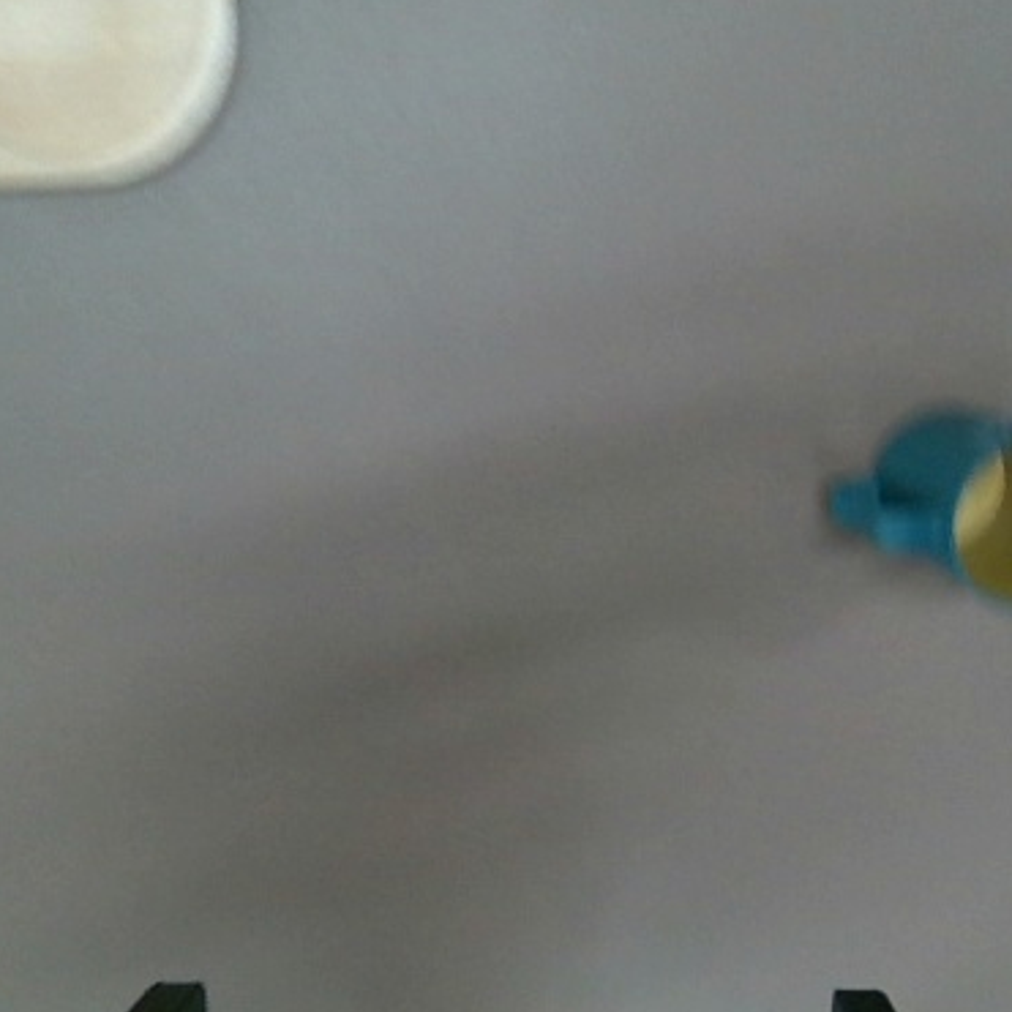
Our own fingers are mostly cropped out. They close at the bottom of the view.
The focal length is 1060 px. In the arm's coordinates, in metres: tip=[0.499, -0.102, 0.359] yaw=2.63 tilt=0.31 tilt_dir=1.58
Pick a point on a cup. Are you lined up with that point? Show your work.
Cup: at (936, 500)
Spot straight below the gripper: (443, 478)
Offset right in the image ≈ 0.213 m
Offset up in the image ≈ -0.005 m
Image right, in the arm's axes = (cos(yaw), sin(yaw)) = (cos(2.63), sin(2.63)) = (-0.872, 0.490)
Image up, in the arm's axes = (-sin(yaw), cos(yaw)) = (-0.490, -0.872)
Move = offset right × image right + offset up × image up = 0.213 × (-0.872, 0.490) + (-0.005) × (-0.490, -0.872) = (-0.183, 0.109) m
New position = tip + move = (0.499, -0.102) + (-0.183, 0.109) = (0.316, 0.007) m
Length of the move = √((-0.183)² + 0.109²) = 0.213 m
Lined up (within 0.02 m)? 0.213 ≥ 0.02, so no
